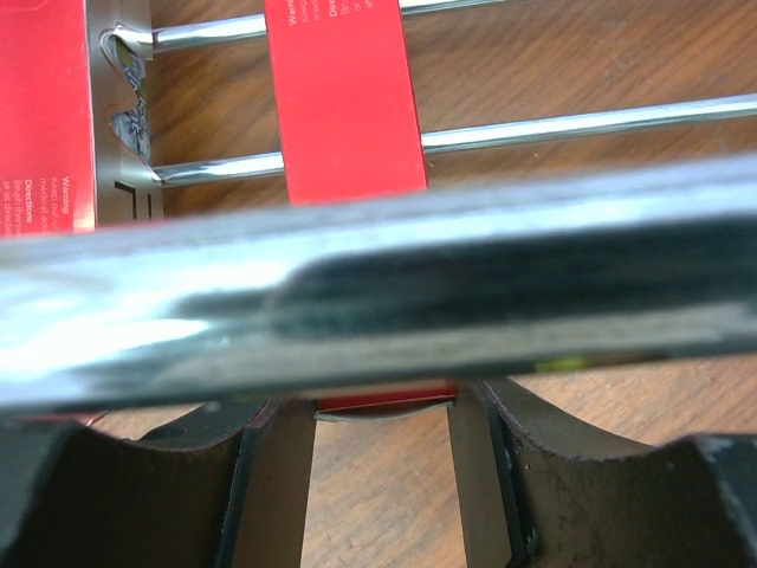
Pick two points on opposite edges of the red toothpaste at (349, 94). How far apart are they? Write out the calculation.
Physical span ≈ 3.9 cm
Edges: (277, 104), (412, 87)
Span in pixels = √((412 - 277)² + (104 - 87)²) = 136 px
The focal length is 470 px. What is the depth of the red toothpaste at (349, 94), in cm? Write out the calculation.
Distance = focal length × physical span / span in pixels = 470 × 3.9 / 136 = 13.5 cm
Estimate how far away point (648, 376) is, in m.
0.20
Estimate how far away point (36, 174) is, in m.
0.14
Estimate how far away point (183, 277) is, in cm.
6.8
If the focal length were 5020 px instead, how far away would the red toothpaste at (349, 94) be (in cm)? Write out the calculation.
Distance = focal length × physical span / span in pixels = 5020 × 3.9 / 136 = 144.0 cm
